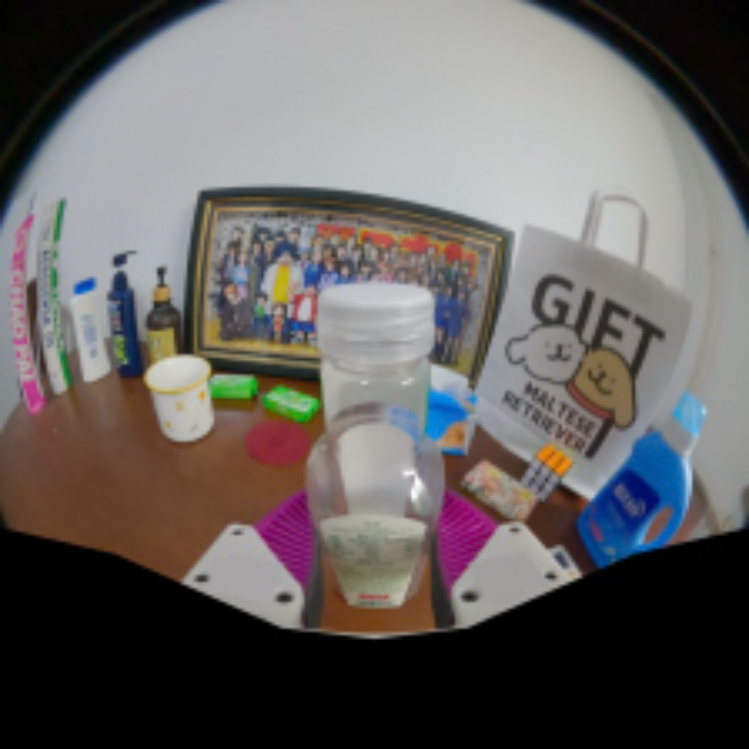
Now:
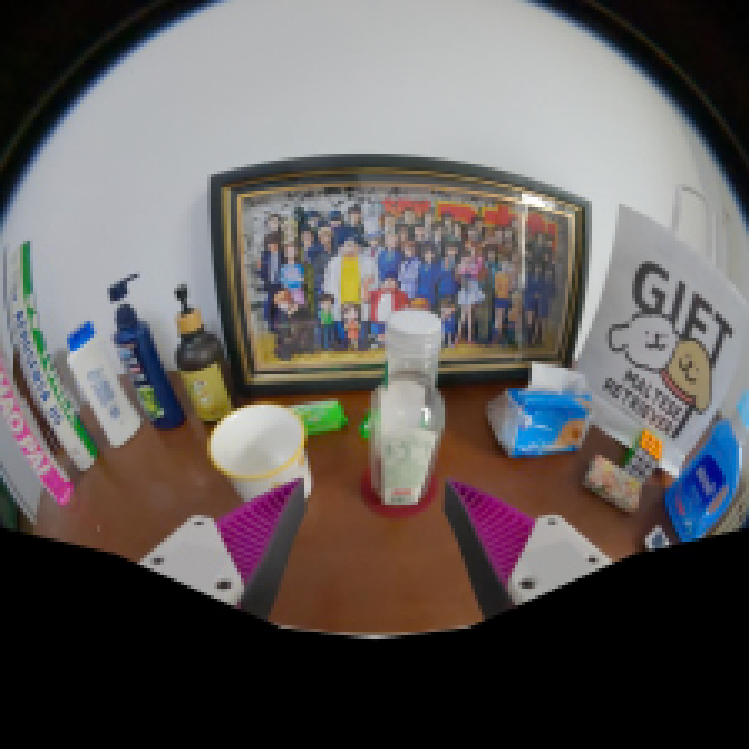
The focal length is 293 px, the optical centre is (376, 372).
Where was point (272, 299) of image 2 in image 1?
[223, 291]
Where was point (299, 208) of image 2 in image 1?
[256, 225]
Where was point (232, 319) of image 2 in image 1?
[192, 303]
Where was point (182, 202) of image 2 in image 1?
[179, 206]
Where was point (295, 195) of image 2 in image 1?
[256, 214]
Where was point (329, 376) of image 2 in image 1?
[255, 359]
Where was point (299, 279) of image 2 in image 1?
[245, 278]
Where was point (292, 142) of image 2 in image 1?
[264, 172]
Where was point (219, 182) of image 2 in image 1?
[204, 196]
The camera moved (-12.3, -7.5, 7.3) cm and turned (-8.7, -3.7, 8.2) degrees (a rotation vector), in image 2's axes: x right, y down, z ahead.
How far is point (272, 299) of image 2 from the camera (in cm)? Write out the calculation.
Match in image 1: (223, 291)
Lens distortion: too large to triangulate
Estimated depth ≈ 38.1 cm
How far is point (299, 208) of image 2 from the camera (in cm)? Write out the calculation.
Match in image 1: (256, 225)
Lens distortion: too large to triangulate
Estimated depth ≈ 33.7 cm
